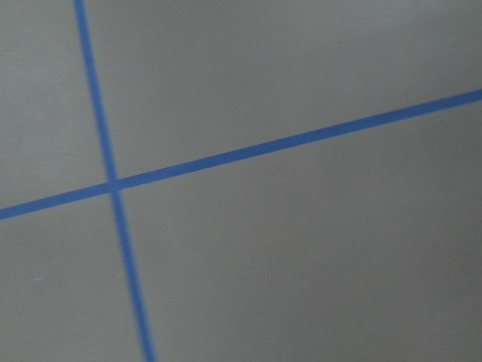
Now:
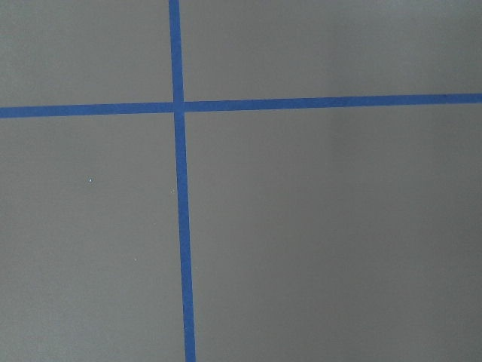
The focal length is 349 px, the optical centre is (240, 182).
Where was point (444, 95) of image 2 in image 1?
[396, 107]
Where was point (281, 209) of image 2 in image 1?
[241, 272]
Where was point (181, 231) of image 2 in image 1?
[136, 317]
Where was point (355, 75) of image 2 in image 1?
[290, 111]
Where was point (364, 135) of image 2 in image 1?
[316, 171]
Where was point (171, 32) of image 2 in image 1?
[96, 114]
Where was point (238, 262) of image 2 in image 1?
[205, 343]
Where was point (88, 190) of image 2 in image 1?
[37, 290]
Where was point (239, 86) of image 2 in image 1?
[171, 150]
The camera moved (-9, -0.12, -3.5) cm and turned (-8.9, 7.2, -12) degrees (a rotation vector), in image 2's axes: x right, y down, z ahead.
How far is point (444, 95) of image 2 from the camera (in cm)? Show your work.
Match in image 1: (396, 107)
Lens distortion: small
Corrected for the turn = (396, 107) rotated by (8.9, -7.2, 12) degrees = (368, 83)
Parallax in x = 368 - 444 = -76 px
Pixels from centre = 368 - 240 = 128 px
Depth = (focal length · move right - pixels from centre · move ahead) / parallax = (349 · (-9) - 128 · (-3.5)) / (-76) = (-3141 - (-448)) / (-76) = -2693 / (-76) = 35.4 cm
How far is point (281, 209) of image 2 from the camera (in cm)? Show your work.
Match in image 1: (241, 272)
Lens distortion: small
Corrected for the turn = (241, 272) rotated by (8.9, -7.2, 12) degrees = (185, 211)
Parallax in x = 185 - 281 = -96 px
Pixels from centre = 185 - 240 = -55 px
Depth = (focal length · move right - pixels from centre · move ahead) / parallax = (349 · (-9) - (-55) · (-3.5)) / (-96) = (-3141 - 192.5) / (-96) = -3333.5 / (-96) = 34.7 cm
